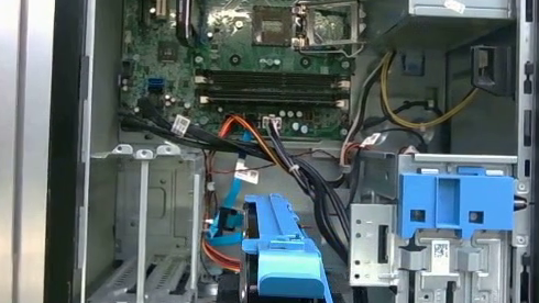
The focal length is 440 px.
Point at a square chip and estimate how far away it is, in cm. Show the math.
Position in the image: (271, 21)
Endpoints: (252, 26), (292, 26)
Apparent span = 292 - 252 = 40 px
True span ~ 4.2 cm
Distance from the camera = focal length * true span / apparent span = 440 * 4.2 / 40 = 46.2 cm
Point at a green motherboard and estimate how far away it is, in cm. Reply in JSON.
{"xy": [207, 62], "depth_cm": 46.4}
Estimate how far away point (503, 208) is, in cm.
31.1
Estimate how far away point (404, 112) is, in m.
0.473
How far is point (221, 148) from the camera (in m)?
0.407
